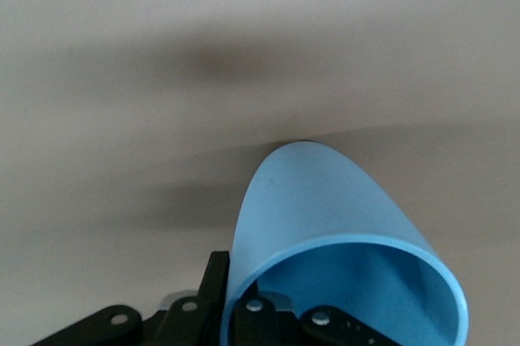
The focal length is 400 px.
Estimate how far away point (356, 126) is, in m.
0.216
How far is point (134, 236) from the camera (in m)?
0.238
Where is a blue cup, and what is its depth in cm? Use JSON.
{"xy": [322, 239], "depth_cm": 11.2}
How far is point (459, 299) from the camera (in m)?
0.115
